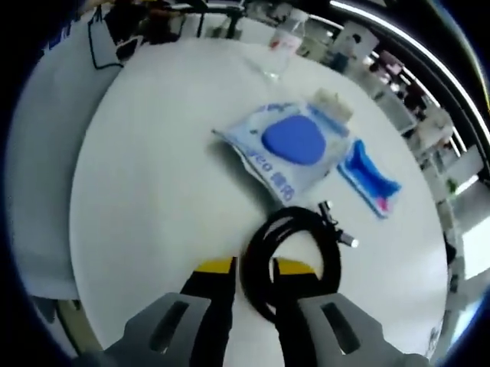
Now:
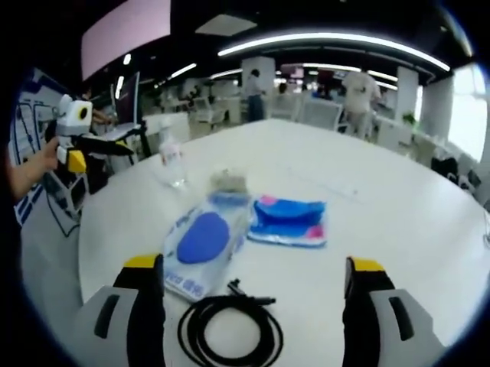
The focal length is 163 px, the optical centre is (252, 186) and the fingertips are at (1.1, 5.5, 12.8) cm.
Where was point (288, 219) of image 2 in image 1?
[371, 176]
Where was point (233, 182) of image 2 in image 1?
[339, 110]
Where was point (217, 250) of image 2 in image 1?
[310, 159]
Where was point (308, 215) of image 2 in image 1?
[385, 185]
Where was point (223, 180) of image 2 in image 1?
[330, 101]
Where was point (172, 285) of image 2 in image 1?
[257, 170]
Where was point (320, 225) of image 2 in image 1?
[387, 200]
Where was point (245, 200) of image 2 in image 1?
[345, 132]
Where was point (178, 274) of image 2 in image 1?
[267, 160]
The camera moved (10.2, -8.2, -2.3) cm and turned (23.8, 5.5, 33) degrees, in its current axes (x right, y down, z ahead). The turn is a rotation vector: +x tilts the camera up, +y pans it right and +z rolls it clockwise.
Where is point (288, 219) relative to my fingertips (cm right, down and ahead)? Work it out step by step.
Match in image 1: (371, 176)
Lens distortion: too large to triangulate
Depth by eye ≈ 26.6 cm
Right of the camera ≈ 6.0 cm
Down from the camera ≈ 5.6 cm
From the fingertips = (right, down, depth) - fingertips = (6.0, 5.6, 26.6) - (1.1, 5.5, 12.8) = (4.9, 0.1, 13.8) cm
Would closing now pinch that exact spot? no
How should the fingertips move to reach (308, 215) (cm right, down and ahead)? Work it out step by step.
Match in image 1: (385, 185)
Lens distortion: too large to triangulate
Depth by eye ≈ 25.9 cm
Right of the camera ≈ 9.5 cm
Down from the camera ≈ 4.8 cm
From the fingertips = (right, down, depth) - fingertips = (9.5, 4.8, 25.9) - (1.1, 5.5, 12.8) = (8.4, -0.7, 13.1) cm
Would closing now pinch that exact spot? no
